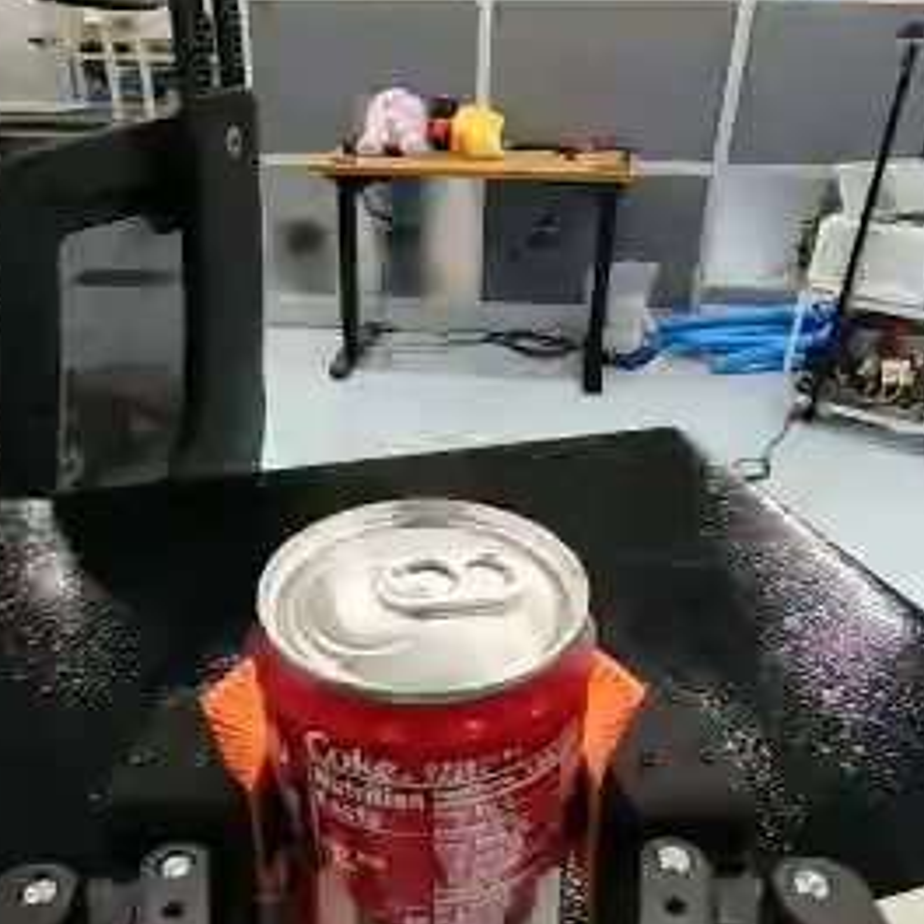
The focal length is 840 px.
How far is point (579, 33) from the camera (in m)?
2.762
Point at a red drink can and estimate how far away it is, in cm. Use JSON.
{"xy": [428, 635], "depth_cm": 13.2}
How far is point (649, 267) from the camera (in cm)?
304.1
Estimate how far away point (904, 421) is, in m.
2.547
